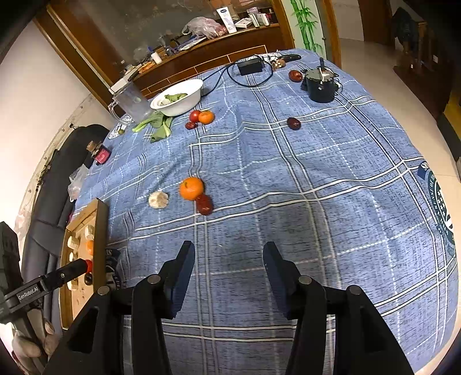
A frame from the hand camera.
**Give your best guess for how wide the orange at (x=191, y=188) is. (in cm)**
3.7cm

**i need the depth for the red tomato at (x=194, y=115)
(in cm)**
35.9cm

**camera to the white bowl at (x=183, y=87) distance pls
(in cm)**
42.7cm

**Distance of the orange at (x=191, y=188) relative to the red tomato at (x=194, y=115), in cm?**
20.5cm

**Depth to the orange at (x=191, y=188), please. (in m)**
0.250m

